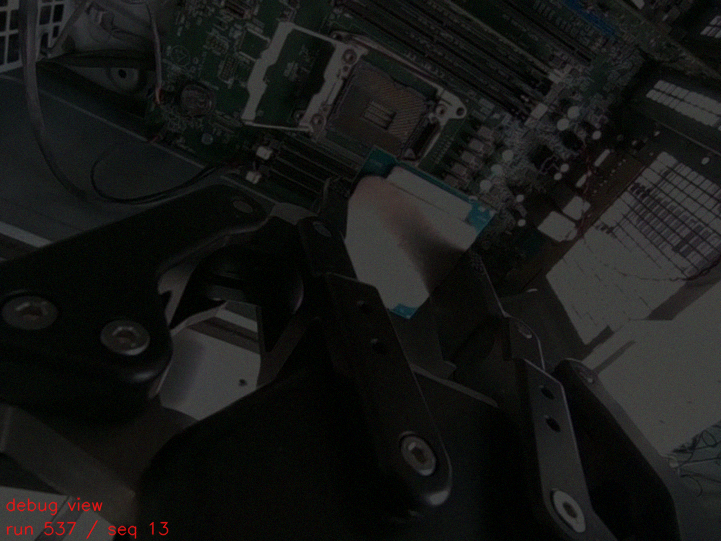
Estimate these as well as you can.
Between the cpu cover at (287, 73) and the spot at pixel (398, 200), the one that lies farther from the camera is the cpu cover at (287, 73).
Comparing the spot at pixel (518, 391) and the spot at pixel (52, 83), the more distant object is the spot at pixel (52, 83).
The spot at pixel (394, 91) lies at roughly 295 mm from the camera.
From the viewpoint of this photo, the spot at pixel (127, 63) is 299 mm away.
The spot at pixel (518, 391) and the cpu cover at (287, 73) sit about 264 mm from each other.
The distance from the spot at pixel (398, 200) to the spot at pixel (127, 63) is 257 mm.
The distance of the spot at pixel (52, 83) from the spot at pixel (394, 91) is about 234 mm.
